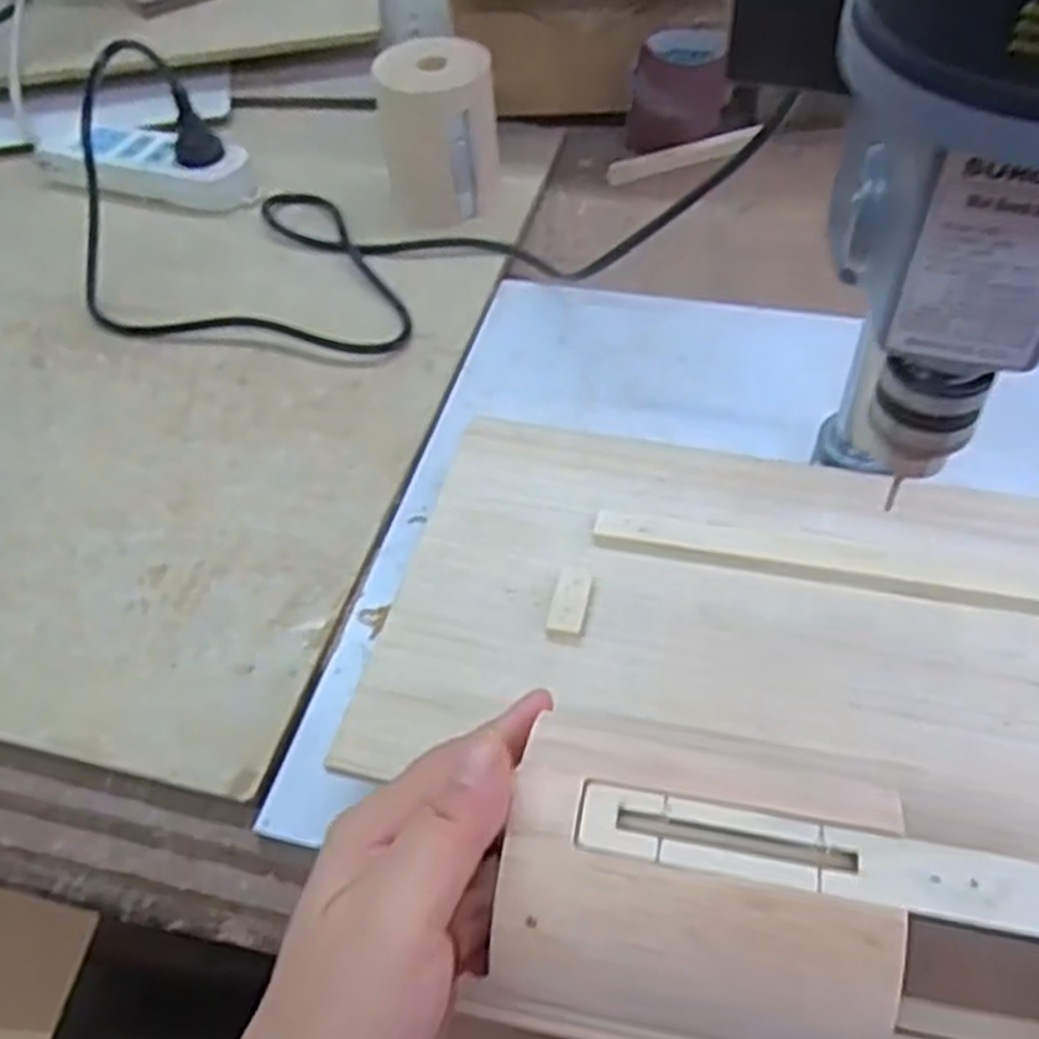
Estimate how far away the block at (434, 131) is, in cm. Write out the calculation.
Edges: (423, 37), (452, 226)
True size ≈ 13.3 cm
Apparent size = sqrt((452 - 423)^2 + (226 - 37)^2) = 191 px
Focal length ≈ 960 px
Distance = focal length * true size / apparent size = 960 * 13.3 / 191 = 66.8 cm
